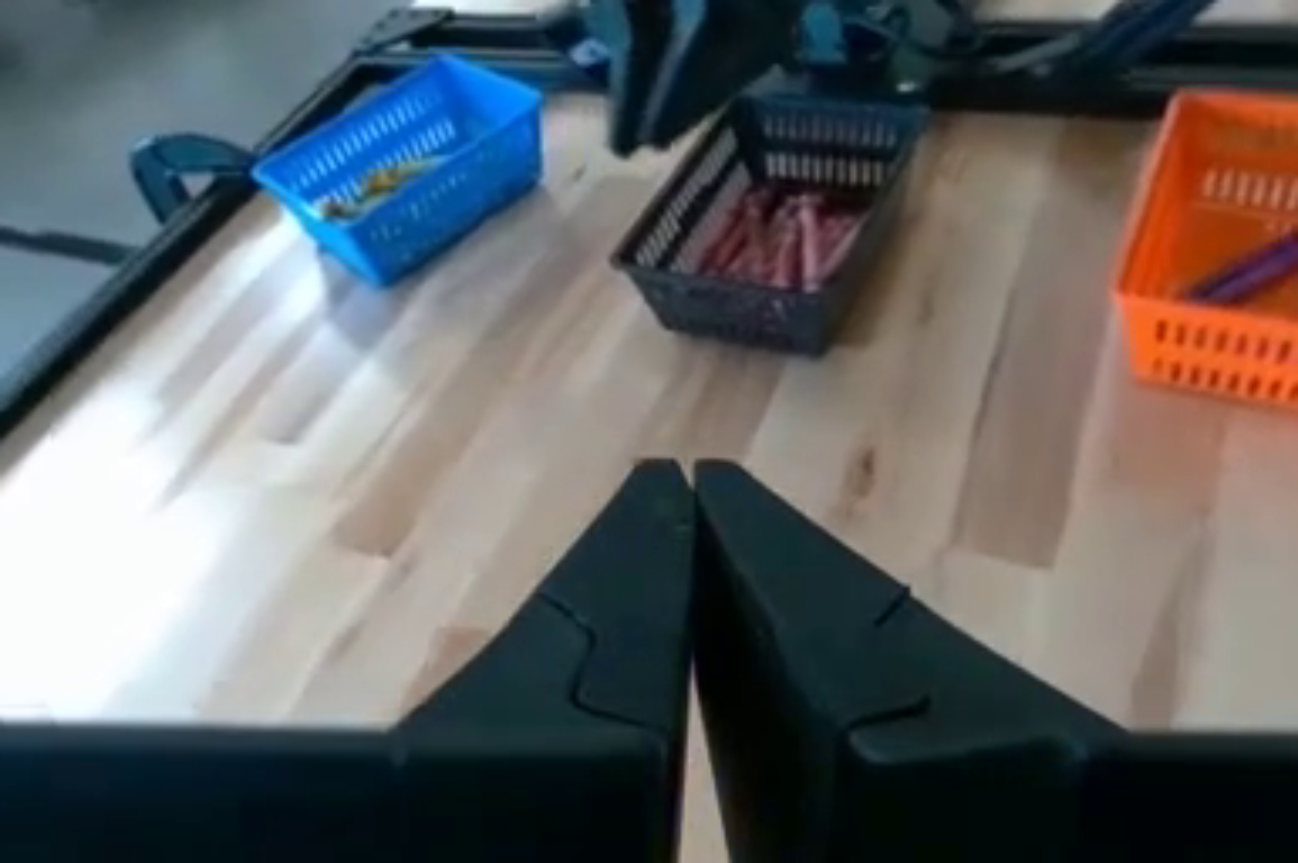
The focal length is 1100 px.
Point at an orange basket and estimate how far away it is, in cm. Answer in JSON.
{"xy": [1265, 352], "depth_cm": 41.8}
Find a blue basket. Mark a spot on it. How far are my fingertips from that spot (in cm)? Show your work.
Where the fingertips would meet: pixel (698, 516), depth: about 11.0 cm
Blue basket: pixel (439, 190), depth: about 62.5 cm
Forward = object depth - fingertip depth = 62.5 - 11.0 = 51.5 cm
Right of the fingertips: about -10.0 cm
Down from the fingertips: about -9.6 cm
Straight-line distance = sqrt(forward^2 + right^2 + down^2) = sqrt(51.5^2 + (-10.0)^2 + (-9.6)^2) = 53.3 cm
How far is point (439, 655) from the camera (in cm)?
44.2
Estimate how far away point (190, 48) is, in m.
3.25
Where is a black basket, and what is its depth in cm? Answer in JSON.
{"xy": [743, 308], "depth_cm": 50.5}
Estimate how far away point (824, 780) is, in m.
0.06
